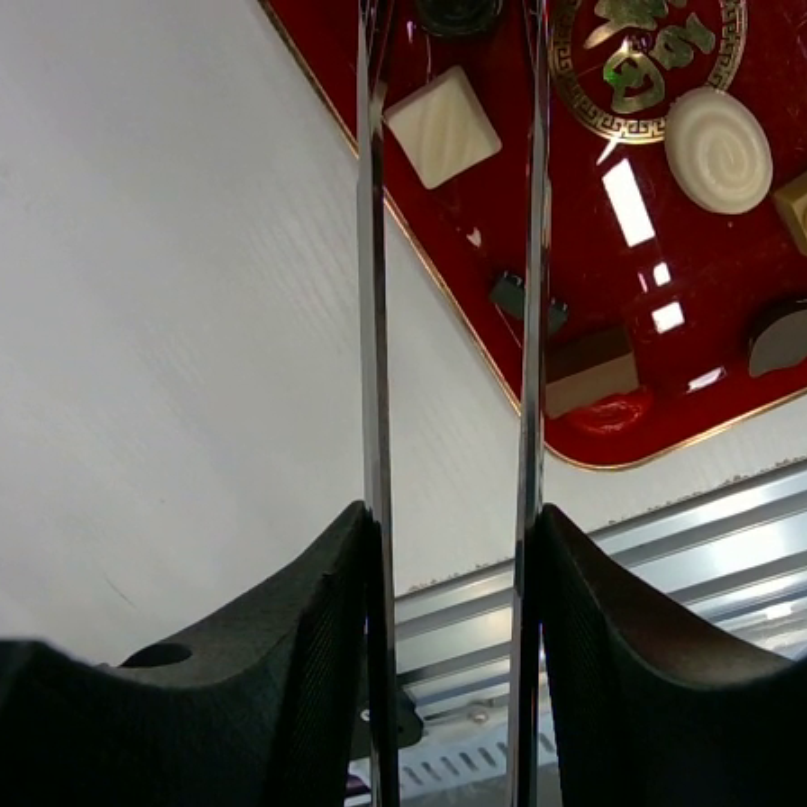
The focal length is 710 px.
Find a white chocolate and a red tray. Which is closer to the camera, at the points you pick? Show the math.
White chocolate: pixel (716, 143), depth ≈ 20.0 cm
Red tray: pixel (725, 269), depth ≈ 22.9 cm
Compare the depths: 20.0 < 22.9
Answer: white chocolate
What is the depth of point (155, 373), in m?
0.267
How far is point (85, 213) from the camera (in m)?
0.238
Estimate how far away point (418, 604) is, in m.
0.319
